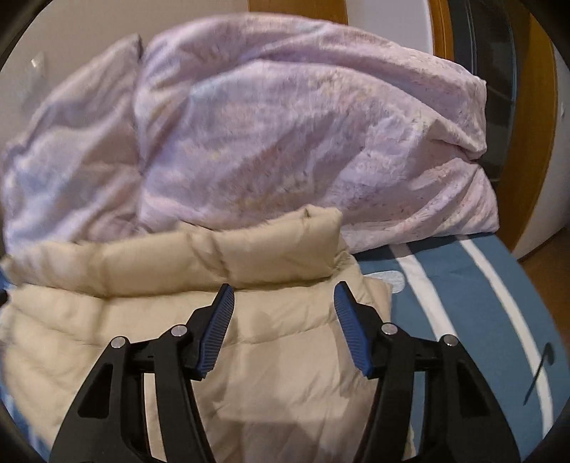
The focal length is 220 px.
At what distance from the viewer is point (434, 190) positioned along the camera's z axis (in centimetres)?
20.1

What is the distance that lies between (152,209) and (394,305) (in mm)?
304

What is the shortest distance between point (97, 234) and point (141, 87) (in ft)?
0.694

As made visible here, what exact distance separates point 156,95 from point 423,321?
0.363m

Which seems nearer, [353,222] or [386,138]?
[386,138]

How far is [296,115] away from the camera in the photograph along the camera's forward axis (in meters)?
0.175

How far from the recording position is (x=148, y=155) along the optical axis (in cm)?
22.8

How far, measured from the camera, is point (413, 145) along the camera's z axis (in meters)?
0.169

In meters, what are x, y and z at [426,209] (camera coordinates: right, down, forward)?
(0.160, -0.026, 0.210)

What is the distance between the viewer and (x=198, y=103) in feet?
0.578

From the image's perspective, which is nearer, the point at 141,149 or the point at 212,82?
the point at 212,82

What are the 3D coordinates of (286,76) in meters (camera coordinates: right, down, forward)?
(0.002, -0.139, 0.161)

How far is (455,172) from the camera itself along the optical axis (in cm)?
20.0

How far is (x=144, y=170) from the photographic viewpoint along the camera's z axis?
0.823 feet

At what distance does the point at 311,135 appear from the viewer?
0.183 m

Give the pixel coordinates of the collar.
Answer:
(221,249)

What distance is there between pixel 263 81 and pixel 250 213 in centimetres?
13.2
